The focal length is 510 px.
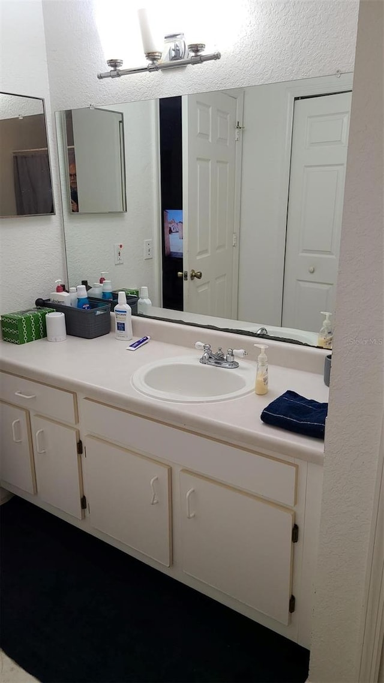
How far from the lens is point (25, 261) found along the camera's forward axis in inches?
88.2

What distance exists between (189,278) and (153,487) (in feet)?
2.75

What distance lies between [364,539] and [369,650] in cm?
28

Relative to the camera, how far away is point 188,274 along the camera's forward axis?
203 cm

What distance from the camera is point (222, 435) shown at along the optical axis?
4.64 ft

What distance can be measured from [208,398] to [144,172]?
1.02 m

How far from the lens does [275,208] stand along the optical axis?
175cm

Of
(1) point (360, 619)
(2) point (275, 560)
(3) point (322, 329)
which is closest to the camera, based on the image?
(1) point (360, 619)

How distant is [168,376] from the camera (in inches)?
73.2

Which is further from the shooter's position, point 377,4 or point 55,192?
point 55,192

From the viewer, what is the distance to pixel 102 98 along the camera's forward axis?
209cm

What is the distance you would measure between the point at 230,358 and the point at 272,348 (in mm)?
158

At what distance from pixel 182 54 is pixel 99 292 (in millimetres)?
1032

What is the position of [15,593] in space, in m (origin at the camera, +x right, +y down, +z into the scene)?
(-0.62, 0.89, 1.79)

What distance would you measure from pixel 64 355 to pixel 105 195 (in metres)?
0.74

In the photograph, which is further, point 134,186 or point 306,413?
point 134,186

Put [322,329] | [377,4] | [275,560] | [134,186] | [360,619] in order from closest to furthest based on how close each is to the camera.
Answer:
[377,4] < [360,619] < [275,560] < [322,329] < [134,186]

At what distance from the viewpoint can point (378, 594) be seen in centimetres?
112

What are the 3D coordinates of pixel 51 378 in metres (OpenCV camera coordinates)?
(-0.50, 0.13, 1.79)

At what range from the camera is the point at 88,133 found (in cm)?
218

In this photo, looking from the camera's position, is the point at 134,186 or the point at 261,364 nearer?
the point at 261,364

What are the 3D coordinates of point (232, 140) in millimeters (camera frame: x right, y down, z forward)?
(142, -703, 1770)

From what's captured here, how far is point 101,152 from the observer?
2.18m
